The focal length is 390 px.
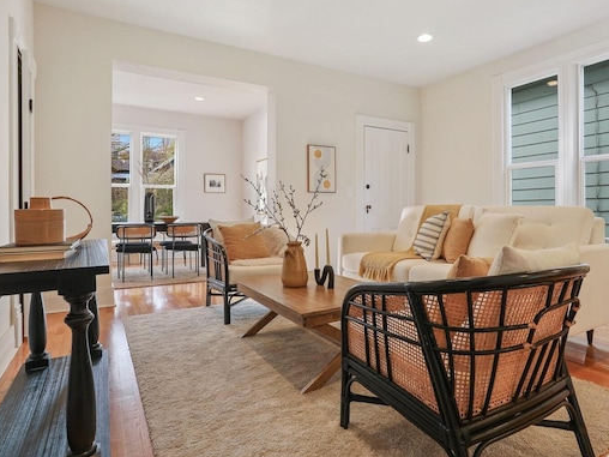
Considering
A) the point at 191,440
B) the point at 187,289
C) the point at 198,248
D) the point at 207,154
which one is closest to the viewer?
the point at 191,440

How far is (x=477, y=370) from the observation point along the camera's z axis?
3.59 feet

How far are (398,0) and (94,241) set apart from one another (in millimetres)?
3103

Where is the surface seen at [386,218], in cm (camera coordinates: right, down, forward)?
(120, -14, 561)

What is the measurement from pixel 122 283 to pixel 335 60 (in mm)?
3805

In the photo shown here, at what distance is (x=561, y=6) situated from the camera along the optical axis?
3.38 metres

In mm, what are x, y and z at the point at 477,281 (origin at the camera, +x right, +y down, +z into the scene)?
(445, 135, 974)

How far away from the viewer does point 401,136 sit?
5633mm

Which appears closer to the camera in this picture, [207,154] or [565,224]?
[565,224]

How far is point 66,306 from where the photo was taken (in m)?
3.74

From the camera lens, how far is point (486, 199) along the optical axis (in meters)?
4.85

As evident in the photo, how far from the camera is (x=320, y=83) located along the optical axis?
5.04 metres

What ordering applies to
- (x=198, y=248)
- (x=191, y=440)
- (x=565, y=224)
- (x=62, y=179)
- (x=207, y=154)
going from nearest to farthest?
(x=191, y=440)
(x=565, y=224)
(x=62, y=179)
(x=198, y=248)
(x=207, y=154)

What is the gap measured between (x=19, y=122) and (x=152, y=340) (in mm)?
1874

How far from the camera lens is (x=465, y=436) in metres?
1.06

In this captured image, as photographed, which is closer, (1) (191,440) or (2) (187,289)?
(1) (191,440)

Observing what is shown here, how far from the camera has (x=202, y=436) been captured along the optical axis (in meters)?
1.57

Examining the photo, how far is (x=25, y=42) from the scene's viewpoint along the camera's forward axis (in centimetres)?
320

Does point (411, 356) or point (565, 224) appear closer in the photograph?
point (411, 356)

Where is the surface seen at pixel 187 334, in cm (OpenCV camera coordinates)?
(-83, 75, 286)

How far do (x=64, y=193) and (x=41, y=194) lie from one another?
6.6 inches

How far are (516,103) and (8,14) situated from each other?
4.83 meters

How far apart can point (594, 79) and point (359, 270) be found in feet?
10.2
